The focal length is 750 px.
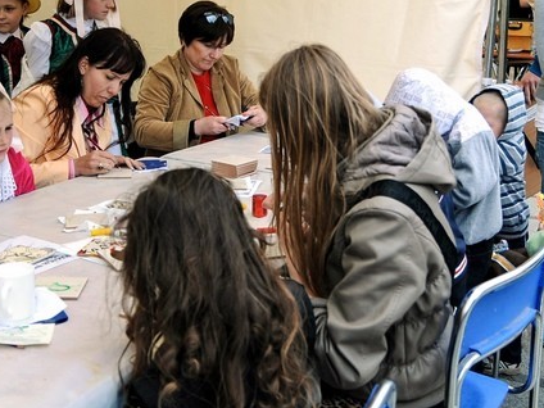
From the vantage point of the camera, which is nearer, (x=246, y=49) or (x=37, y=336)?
(x=37, y=336)

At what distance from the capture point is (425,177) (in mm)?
1521

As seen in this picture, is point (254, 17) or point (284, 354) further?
point (254, 17)

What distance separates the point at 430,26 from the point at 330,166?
7.87 feet

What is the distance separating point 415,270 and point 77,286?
2.45 feet

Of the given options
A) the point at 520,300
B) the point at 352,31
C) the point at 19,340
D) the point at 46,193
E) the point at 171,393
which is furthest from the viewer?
the point at 352,31

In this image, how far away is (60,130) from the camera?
9.44ft

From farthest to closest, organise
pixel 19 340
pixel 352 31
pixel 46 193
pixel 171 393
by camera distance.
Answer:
pixel 352 31 > pixel 46 193 > pixel 19 340 > pixel 171 393

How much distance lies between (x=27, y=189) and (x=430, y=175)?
1571 mm

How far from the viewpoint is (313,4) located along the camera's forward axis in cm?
404

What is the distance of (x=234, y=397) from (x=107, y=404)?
259 mm

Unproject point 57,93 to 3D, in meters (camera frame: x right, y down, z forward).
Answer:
(-0.84, -0.43, 2.89)

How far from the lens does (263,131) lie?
380cm

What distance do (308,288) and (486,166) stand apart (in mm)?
785

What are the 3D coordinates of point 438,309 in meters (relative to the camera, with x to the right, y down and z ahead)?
(0.34, 0.22, 1.56)

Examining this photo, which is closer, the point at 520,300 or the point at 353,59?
the point at 520,300

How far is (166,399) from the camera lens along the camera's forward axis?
1144mm

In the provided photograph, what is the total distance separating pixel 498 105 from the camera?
8.54 feet

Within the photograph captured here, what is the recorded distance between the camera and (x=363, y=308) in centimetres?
141

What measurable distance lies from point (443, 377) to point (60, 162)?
5.67ft

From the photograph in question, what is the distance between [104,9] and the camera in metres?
3.78

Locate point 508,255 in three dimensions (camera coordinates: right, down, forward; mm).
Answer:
(831, 182, 2654)

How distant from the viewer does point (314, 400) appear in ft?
4.27
